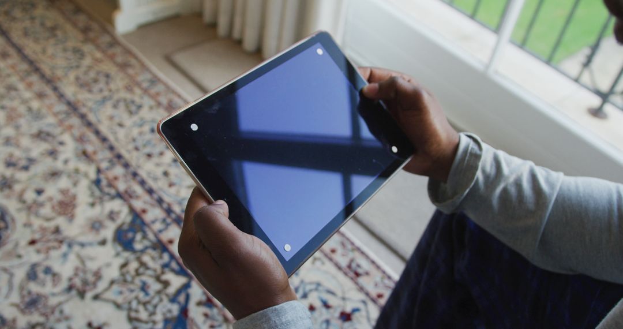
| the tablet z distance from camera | 0.645 m |
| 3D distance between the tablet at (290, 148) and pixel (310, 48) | 0.117 m |
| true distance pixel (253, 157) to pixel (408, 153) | 0.205 m |
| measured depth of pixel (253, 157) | 0.615 m |
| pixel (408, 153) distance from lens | 0.731 m |
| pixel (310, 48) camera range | 0.682 m |
